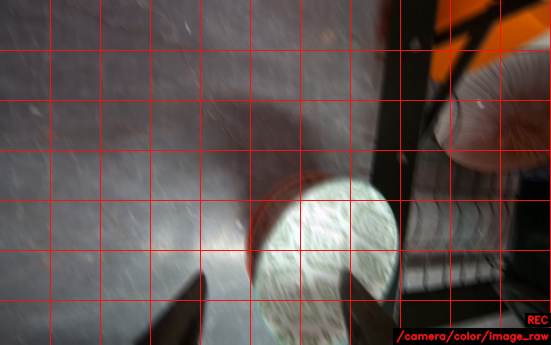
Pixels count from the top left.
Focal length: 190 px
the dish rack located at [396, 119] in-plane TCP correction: right: 11.9cm, up: 4.5cm
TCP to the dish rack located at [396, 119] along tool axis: 12.5cm
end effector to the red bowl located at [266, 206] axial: 6.2cm
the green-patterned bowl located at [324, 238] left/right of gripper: right
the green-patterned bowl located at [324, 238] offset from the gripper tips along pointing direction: 7.6cm
